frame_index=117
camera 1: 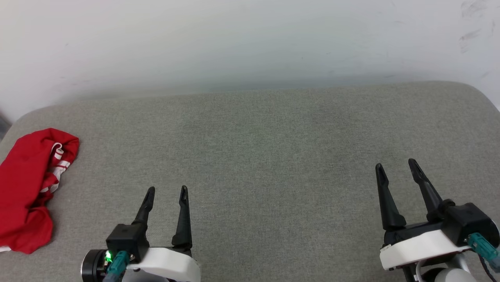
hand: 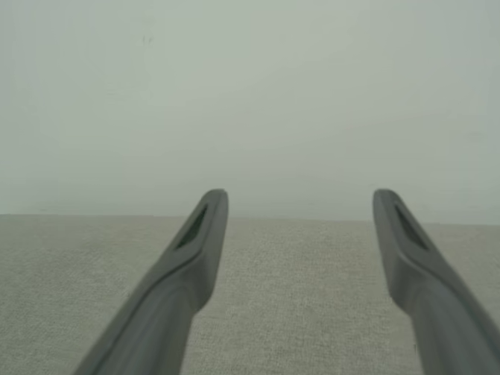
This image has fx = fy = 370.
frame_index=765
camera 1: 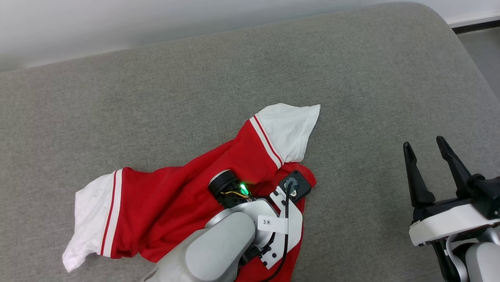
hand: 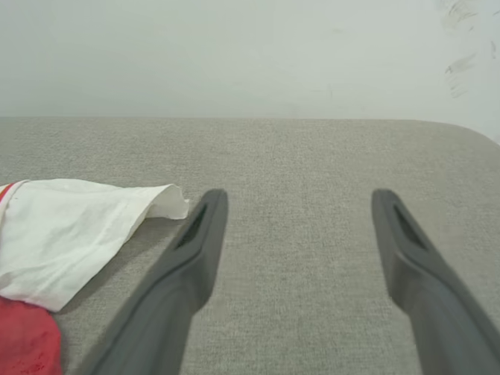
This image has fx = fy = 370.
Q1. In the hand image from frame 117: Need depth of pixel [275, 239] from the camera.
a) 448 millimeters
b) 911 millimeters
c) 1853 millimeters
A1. a) 448 millimeters

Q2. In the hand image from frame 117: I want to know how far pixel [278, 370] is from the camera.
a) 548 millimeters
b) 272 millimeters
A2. b) 272 millimeters

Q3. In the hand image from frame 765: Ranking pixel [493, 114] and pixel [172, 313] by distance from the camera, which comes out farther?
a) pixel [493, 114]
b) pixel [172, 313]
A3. a) pixel [493, 114]

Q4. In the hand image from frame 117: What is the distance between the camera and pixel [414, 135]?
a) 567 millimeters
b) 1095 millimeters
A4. a) 567 millimeters

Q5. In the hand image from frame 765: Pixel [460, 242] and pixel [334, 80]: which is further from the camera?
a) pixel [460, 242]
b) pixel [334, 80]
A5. b) pixel [334, 80]

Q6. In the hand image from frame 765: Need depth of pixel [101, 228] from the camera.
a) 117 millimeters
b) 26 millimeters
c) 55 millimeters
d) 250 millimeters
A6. d) 250 millimeters

